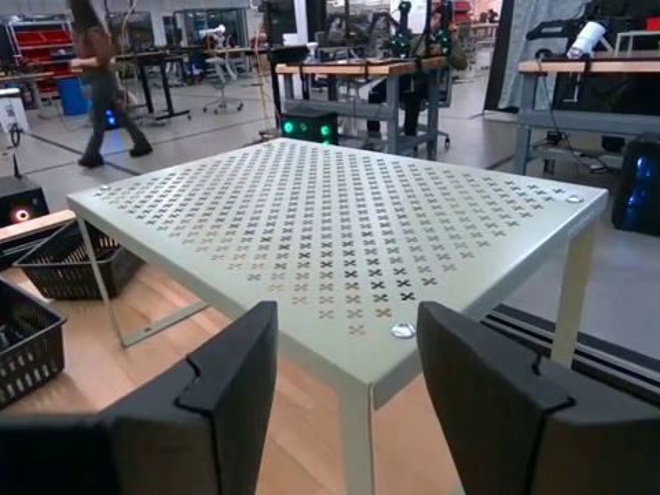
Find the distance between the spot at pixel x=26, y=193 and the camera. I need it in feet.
approximately 7.1 feet

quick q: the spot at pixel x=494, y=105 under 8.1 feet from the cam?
no

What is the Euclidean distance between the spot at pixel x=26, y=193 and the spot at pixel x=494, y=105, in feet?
approximately 16.4 feet

